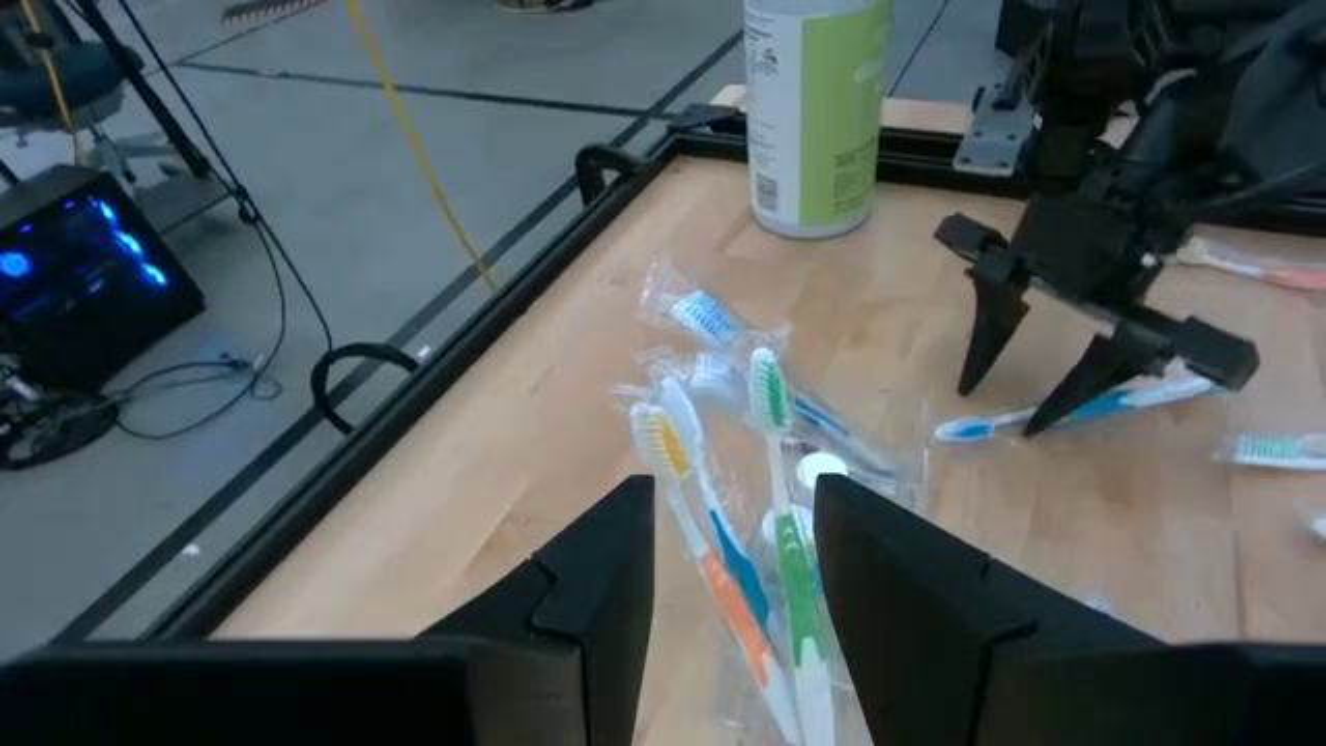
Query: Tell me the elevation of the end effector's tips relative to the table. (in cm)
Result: 24.8 cm
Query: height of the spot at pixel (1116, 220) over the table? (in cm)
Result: 13.4 cm
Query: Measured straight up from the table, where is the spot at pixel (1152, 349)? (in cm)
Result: 7.7 cm
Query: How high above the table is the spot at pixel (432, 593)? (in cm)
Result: 0.0 cm
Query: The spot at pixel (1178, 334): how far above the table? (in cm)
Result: 8.5 cm
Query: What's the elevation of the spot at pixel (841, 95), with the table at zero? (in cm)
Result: 12.2 cm
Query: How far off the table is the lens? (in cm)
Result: 34.0 cm
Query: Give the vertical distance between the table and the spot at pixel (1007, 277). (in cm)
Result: 7.9 cm
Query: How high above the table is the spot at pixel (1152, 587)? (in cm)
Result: 0.0 cm
